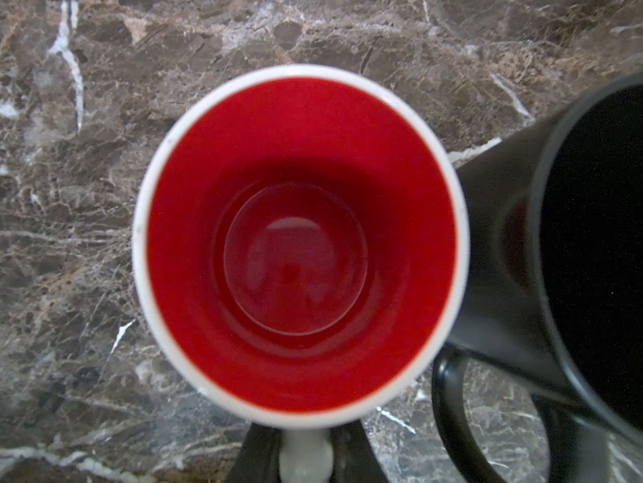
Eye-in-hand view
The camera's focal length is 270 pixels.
How far does the camera sit from the spot at pixel 449,240? Round it.
Approx. 7 centimetres
The spot at pixel 61,259 is less than 6 centimetres from camera, true? Answer yes or no.
No
What depth would a depth sensor at the camera report for the spot at pixel 136,426? Round it.
Approx. 13 centimetres
Tell me which of the spot at pixel 5,389 and the spot at pixel 177,260 sits nearer to the lens.
The spot at pixel 177,260
Please tell me the depth of the spot at pixel 197,121 as seen from the camera. Round it.
Approx. 7 centimetres
Looking at this photo, what's the depth of the spot at pixel 181,331? Round it.
Approx. 7 centimetres
